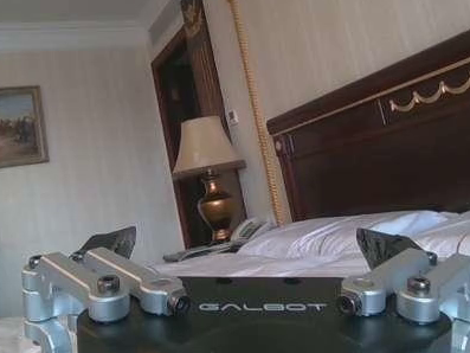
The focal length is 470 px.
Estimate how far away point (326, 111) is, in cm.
199.2
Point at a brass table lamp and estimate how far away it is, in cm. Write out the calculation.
Pixel: (207, 155)
Edge pixels: (183, 123), (234, 214)
Span in pixels = √((234 - 183)² + (214 - 123)²) = 104 px
True span ≈ 61.0 cm
Distance = focal length × true span / span in pixels = 470 × 61.0 / 104 = 275.7 cm
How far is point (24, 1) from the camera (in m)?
3.366
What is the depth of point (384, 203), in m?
1.767
